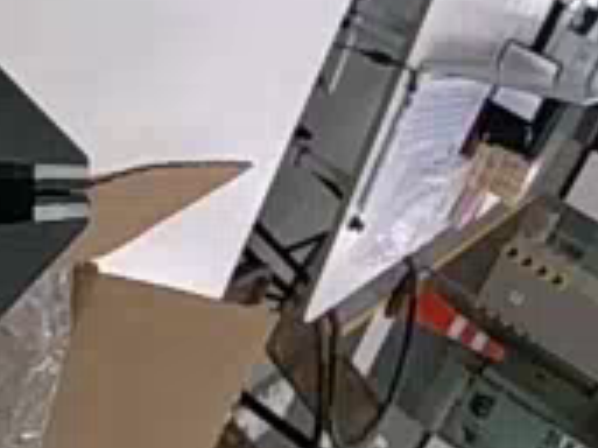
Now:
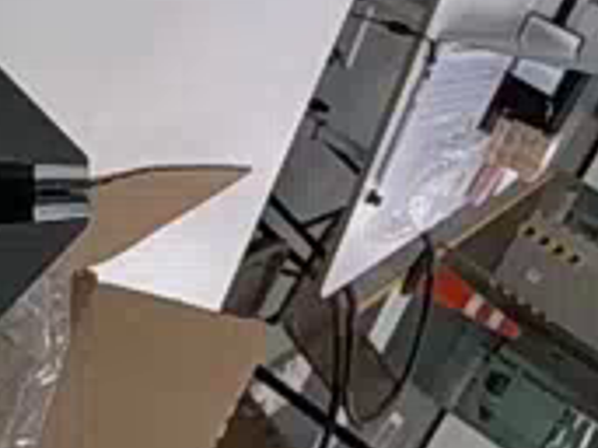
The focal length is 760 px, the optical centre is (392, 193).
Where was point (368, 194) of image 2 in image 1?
[351, 219]
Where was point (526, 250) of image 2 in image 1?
[509, 271]
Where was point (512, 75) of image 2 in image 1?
[491, 101]
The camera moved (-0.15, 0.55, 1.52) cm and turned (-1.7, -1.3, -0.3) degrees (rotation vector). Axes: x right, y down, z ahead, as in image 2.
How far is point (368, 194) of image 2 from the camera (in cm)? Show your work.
Same point in image 1: (351, 219)
Lens distortion: small
With the camera's turn undone = (351, 219) rotated by (1.7, 1.3, 0.3) degrees = (368, 196)
Parallax in y = 196 − 194 = 2 px, too small to triangulate
Depth by eye ≈ 112.6 cm
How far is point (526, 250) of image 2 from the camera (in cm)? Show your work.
Same point in image 1: (509, 271)
Lens distortion: small
With the camera's turn undone = (509, 271) rotated by (1.7, 1.3, 0.3) degrees = (526, 249)
Parallax in y = 249 − 250 = -1 px, too small to triangulate
Depth by eye ≈ 833.7 cm
